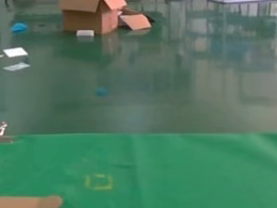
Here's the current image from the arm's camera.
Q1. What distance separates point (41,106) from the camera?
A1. 287.0 cm.

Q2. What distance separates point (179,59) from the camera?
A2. 392.2 cm.

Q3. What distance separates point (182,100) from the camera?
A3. 309.5 cm.

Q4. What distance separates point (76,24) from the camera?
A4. 425.3 cm.

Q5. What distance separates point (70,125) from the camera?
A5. 265.3 cm.

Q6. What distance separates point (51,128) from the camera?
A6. 259.1 cm.

